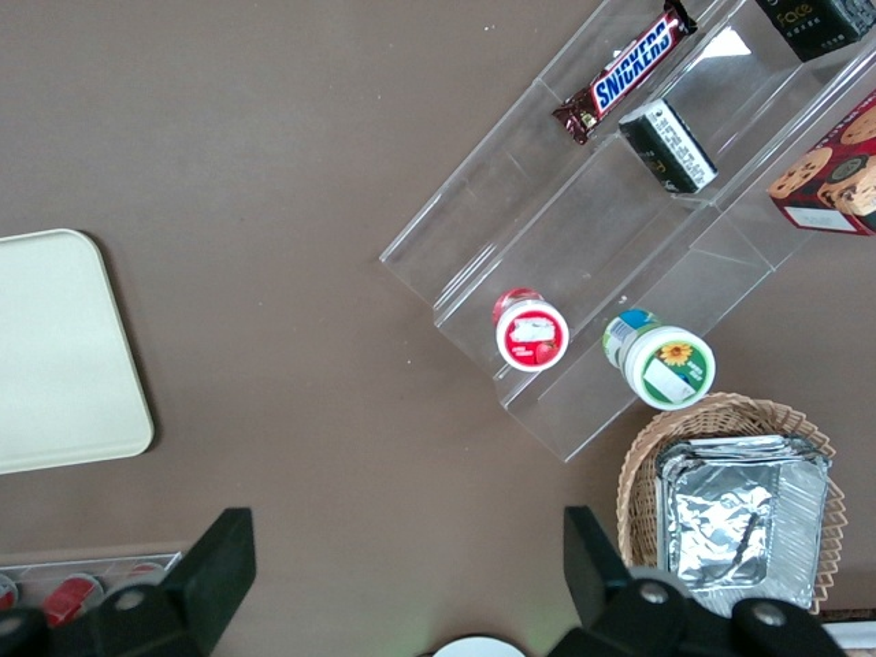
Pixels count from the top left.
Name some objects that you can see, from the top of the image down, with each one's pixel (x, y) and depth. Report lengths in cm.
- chocolate bar: [581, 114]; 48.7 cm
- chocolate bar: [659, 136]; 39.5 cm
- red cookie box: [832, 186]; 33.1 cm
- clear plastic bin: [587, 227]; 51.7 cm
- red white round container: [531, 336]; 40.5 cm
- green white round container: [667, 367]; 34.3 cm
- white cutting board: [71, 390]; 60.4 cm
- wicker basket: [717, 415]; 57.2 cm
- clear plastic bin: [37, 581]; 66.4 cm

